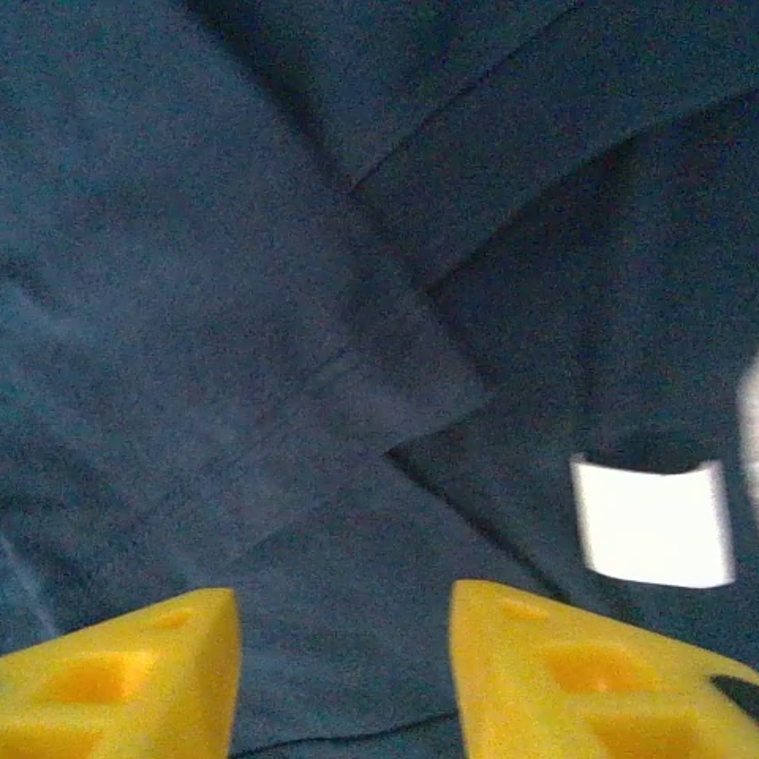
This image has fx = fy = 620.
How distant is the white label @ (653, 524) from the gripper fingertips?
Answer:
71 mm
